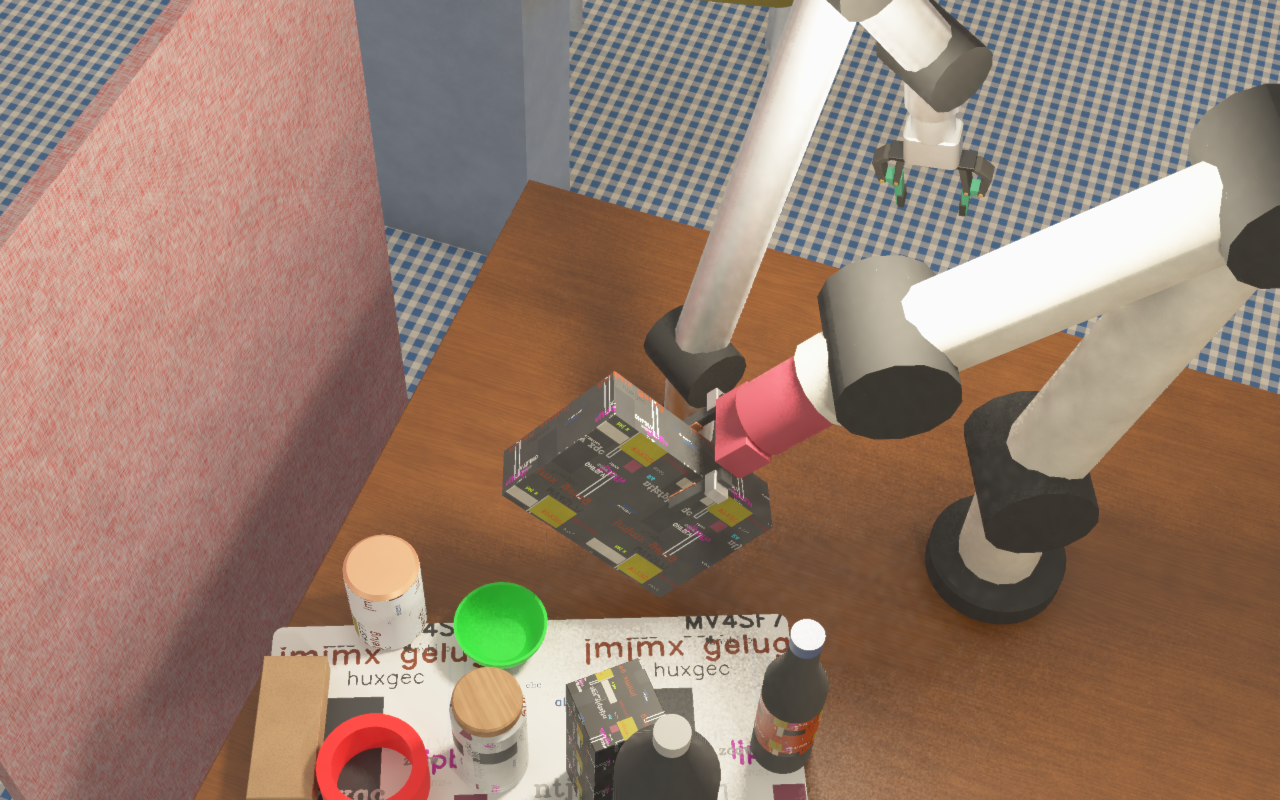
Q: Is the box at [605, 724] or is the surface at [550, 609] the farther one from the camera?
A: surface at [550, 609]
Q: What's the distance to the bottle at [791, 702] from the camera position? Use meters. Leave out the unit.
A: 1.50
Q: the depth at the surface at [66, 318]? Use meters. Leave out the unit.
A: 1.53
